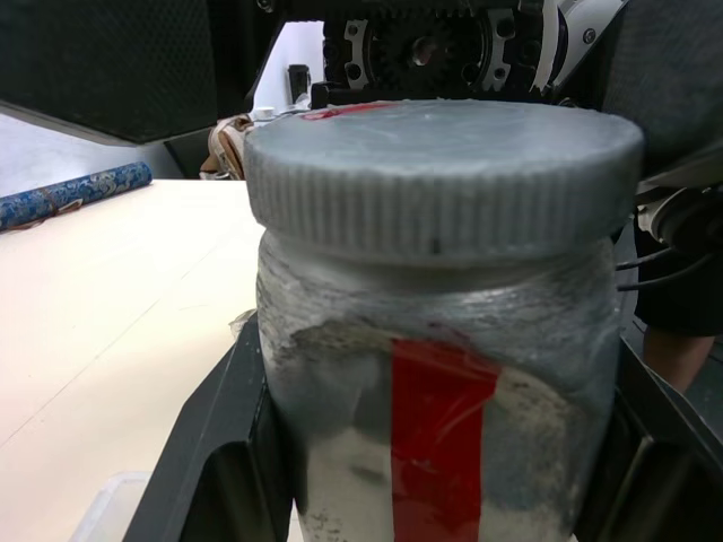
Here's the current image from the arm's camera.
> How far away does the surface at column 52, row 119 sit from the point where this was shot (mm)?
67 mm
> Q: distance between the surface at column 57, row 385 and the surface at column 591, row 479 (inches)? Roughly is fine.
15 in
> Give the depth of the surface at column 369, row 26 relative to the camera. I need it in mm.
118 mm
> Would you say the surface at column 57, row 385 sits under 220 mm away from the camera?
nope
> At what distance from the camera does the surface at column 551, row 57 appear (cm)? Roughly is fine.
12 cm
